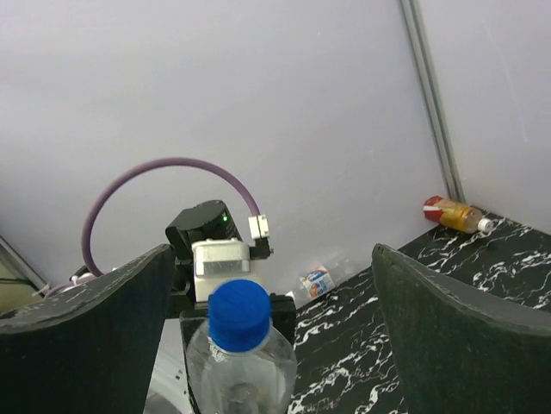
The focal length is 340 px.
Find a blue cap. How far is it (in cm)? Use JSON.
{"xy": [239, 305], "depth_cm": 15.7}
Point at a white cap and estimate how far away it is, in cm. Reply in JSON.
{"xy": [485, 224], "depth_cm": 80.3}
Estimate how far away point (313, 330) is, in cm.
80.8
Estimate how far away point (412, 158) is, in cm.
90.1
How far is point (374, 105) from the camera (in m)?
0.83
